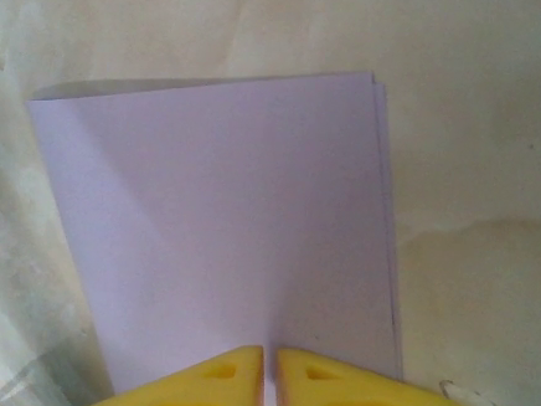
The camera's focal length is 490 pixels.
[request] So if I just push forward from here, do I pass within 2 cm of the thin pale lilac paper sheet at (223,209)? Write 1 for yes and 0 for no.
[reply] 0
[request] Along the gripper's forward direction, how far do the fingertips have left to the thin pale lilac paper sheet, in centimetres?
[reply] 0.8
